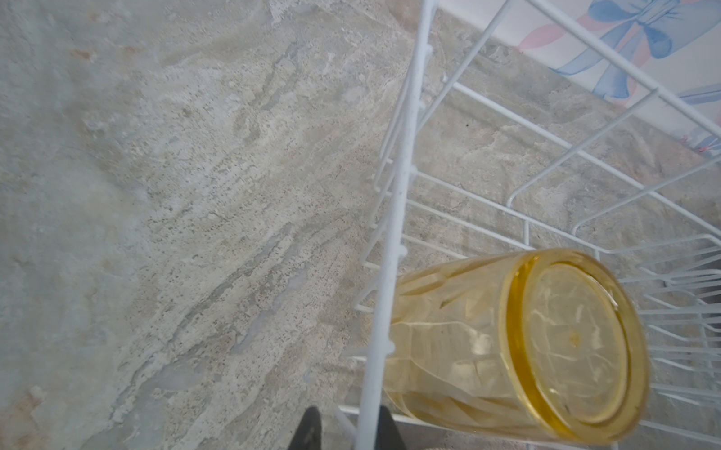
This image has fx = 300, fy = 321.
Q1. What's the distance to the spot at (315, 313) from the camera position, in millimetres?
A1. 186mm

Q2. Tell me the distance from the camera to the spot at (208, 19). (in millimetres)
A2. 227mm

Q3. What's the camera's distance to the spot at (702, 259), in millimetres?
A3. 388mm

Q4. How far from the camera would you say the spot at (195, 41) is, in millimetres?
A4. 217mm

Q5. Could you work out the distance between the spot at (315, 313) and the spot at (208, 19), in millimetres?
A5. 213mm

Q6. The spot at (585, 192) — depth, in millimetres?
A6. 340mm

